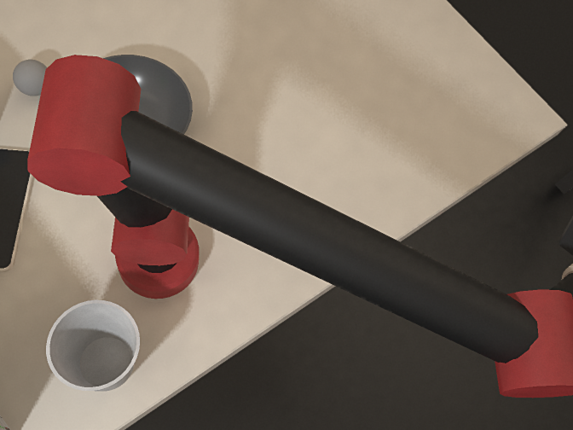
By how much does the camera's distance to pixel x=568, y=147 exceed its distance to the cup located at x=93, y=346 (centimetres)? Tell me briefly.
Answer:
120.4 centimeters farther.
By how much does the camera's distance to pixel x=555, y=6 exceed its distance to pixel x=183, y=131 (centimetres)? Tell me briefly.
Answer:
136.8 centimeters farther.
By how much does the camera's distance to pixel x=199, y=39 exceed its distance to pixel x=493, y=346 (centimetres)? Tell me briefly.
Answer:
33.7 centimeters farther.
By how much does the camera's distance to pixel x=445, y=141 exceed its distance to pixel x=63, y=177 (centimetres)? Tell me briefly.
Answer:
38.1 centimeters farther.
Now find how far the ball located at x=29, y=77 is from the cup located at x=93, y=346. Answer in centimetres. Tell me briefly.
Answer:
It comes to 32.2 centimeters.
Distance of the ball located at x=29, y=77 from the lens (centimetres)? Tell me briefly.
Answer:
68.5 centimeters or so.
